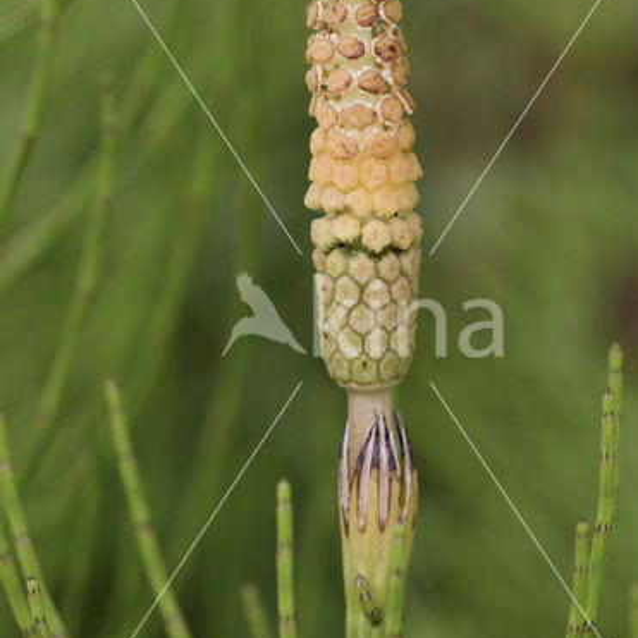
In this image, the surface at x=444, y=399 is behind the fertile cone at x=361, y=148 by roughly 97 millimetres.
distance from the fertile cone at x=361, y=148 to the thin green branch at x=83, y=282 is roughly 38 millimetres
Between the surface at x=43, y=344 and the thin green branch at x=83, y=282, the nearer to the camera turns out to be the thin green branch at x=83, y=282.
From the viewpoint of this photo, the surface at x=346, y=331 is 108 millimetres away.
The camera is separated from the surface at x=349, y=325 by 108 millimetres.
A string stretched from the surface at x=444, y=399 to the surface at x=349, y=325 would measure 94 millimetres.
